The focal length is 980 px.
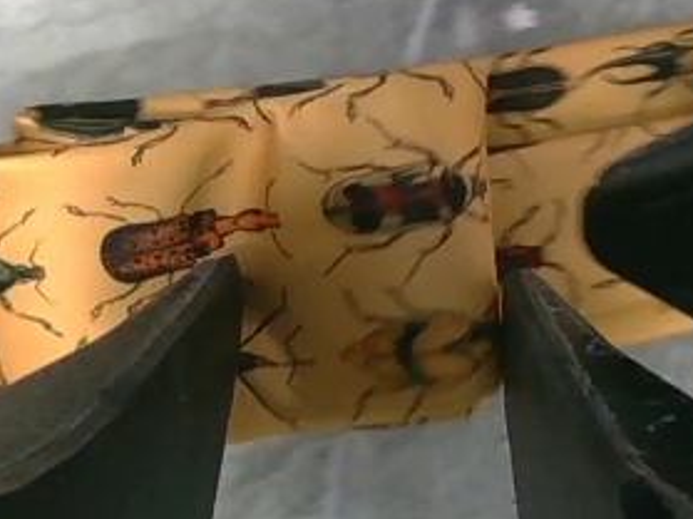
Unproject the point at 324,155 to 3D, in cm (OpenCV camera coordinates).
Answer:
(-0.3, -1.5, 14.1)

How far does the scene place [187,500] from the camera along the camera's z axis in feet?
0.391

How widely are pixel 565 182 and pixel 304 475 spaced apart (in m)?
0.079

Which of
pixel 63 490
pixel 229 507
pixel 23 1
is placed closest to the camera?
pixel 63 490

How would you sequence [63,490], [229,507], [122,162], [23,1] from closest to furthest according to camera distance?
[63,490] < [122,162] < [23,1] < [229,507]

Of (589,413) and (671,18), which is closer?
(589,413)

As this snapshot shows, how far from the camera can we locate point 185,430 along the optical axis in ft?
0.385

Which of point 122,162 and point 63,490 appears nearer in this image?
point 63,490

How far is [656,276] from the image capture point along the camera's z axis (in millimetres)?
123

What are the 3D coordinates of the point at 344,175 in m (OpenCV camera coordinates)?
(0.000, -0.012, 0.141)

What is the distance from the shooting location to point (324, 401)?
0.492ft

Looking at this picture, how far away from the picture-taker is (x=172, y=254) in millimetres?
144

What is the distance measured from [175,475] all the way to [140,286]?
1.53 inches

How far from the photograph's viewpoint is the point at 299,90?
0.145 metres

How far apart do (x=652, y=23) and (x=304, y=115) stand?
8.4 centimetres

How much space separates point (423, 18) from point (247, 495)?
100 millimetres

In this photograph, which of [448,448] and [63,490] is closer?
[63,490]

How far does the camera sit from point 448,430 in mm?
203

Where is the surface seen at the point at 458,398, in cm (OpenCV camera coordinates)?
(1.7, 2.1, 15.0)

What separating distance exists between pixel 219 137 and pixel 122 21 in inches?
1.78

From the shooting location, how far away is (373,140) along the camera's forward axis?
140mm

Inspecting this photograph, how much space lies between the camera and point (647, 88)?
0.182 metres

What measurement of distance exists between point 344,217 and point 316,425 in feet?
0.108
